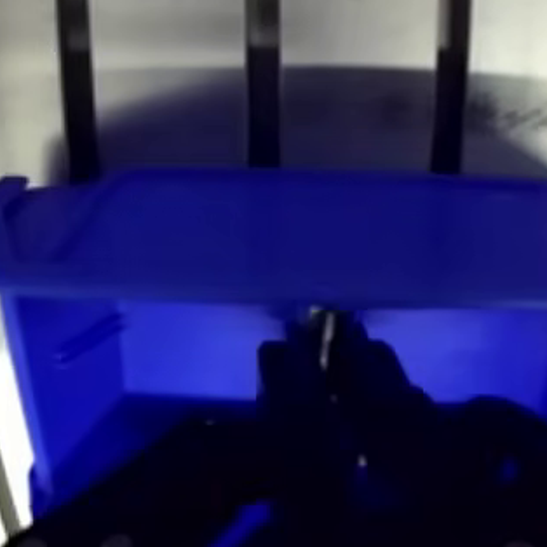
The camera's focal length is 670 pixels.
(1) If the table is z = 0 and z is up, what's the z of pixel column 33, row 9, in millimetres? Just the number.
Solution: 0
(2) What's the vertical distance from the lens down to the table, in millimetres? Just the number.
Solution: 175
